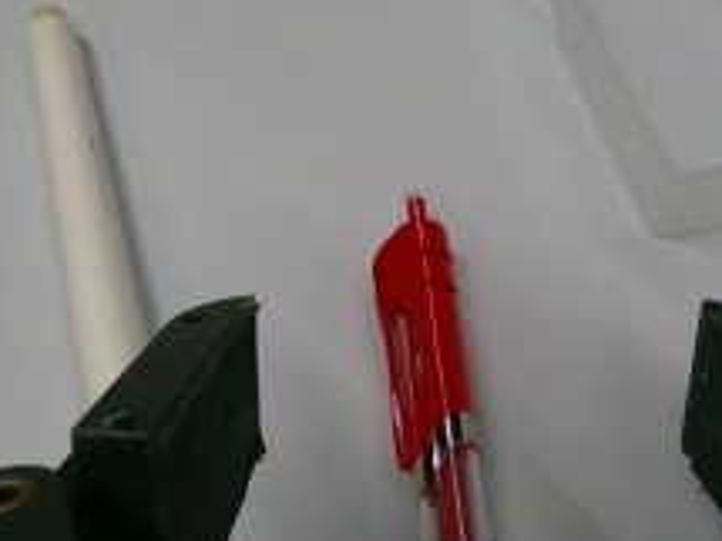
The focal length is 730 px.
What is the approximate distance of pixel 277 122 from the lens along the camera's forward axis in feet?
0.609

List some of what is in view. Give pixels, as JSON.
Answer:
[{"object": "clear barrel", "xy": [455, 505]}]

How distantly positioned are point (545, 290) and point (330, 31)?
102mm

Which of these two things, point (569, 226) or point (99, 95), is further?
point (99, 95)

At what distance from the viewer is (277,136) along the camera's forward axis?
18.2 cm

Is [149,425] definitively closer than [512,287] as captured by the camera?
Yes

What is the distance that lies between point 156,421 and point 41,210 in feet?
0.412

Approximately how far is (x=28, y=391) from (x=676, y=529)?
12.3 cm

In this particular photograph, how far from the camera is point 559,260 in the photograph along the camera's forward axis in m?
0.151

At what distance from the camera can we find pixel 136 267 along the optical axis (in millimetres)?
163

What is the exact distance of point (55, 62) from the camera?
0.194m

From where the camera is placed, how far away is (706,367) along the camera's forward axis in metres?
0.090

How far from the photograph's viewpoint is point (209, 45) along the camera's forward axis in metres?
0.208

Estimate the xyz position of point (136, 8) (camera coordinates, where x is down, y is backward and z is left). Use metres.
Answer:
(-0.078, -0.223, 0.066)

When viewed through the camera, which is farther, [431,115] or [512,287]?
[431,115]

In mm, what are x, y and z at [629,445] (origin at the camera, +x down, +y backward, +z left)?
(31, -125, -47)

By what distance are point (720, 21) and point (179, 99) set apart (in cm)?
14.5

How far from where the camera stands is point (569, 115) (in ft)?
0.575
